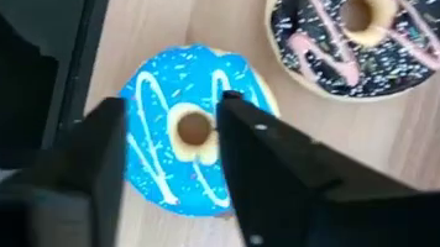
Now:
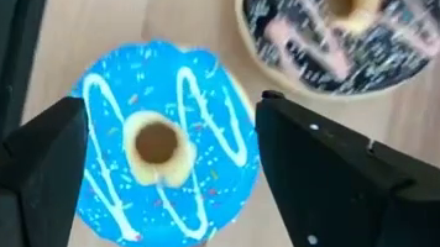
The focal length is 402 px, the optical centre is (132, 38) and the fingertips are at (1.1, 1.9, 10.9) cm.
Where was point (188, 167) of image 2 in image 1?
[219, 149]
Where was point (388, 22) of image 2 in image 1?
[398, 37]
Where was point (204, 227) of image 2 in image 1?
[228, 199]
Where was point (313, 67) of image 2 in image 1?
[327, 73]
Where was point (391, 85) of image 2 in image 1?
[398, 91]
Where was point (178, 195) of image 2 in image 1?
[209, 171]
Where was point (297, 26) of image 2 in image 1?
[315, 39]
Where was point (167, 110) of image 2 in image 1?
[203, 103]
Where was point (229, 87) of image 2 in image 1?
[256, 86]
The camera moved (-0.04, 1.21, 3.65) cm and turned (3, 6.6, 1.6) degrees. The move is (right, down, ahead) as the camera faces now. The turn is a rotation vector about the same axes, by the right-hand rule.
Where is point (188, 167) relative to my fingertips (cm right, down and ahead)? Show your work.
Match in image 1: (219, 149)
Lens distortion: small
Without the rotation = (219, 149) rotated by (-3, -6.6, -1.6) degrees = (176, 168)
Disparity in x = 176 − 188 = -12 px
Pixels from centre = 176 − 132 = 44 px
Depth = (focal length × move right − pixels from centre × move ahead) ÷ disparity = (402 × (-0.04) − 44 × 3.65) ÷ (-12) = (-16.08 − 160.6) ÷ (-12) = -176.68 ÷ (-12) = 14.7 cm
Right of the camera = (x − centre x) × depth ÷ focal length = (188 − 132) × 14.7 ÷ 402 = 2.0 cm
Down from the camera = (y − centre y) × depth ÷ focal length = (167 − 38) × 14.7 ÷ 402 = 4.7 cm
Offset = (right, down, depth) − fingertips = (2.0, 4.7, 14.7) − (1.1, 1.9, 10.9) = (0.9, 2.8, 3.8) cm
Would the fingertips close on that exact spot? no
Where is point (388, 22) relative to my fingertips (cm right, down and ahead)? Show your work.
Match in image 1: (398, 37)
Lens distortion: small
Without the rotation = (398, 37) rotated by (-3, -6.6, -1.6) degrees = (336, 51)
Disparity in x = 336 − 388 = -52 px
Pixels from centre = 336 − 132 = 204 px
Depth = (focal length × move right − pixels from centre × move ahead) ÷ disparity = (402 × (-0.04) − 204 × 3.65) ÷ (-52) = (-16.08 − 744.6) ÷ (-52) = -760.68 ÷ (-52) = 14.6 cm
Right of the camera = (x − centre x) × depth ÷ focal length = (388 − 132) × 14.6 ÷ 402 = 9.3 cm
Down from the camera = (y − centre y) × depth ÷ focal length = (22 − 38) × 14.6 ÷ 402 = -0.6 cm
Offset = (right, down, depth) − fingertips = (9.3, -0.6, 14.6) − (1.1, 1.9, 10.9) = (8.2, -2.5, 3.7) cm
Would the fingertips close on that exact spot? no
